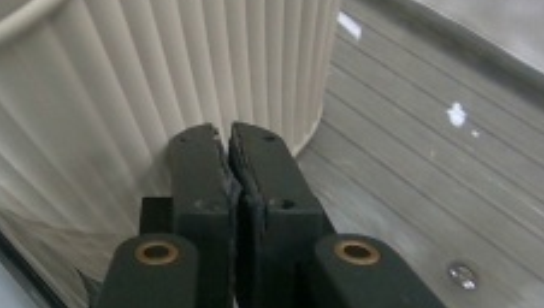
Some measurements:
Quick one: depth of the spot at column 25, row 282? 153 mm
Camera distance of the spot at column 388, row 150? 174 mm
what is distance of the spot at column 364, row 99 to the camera 181 mm
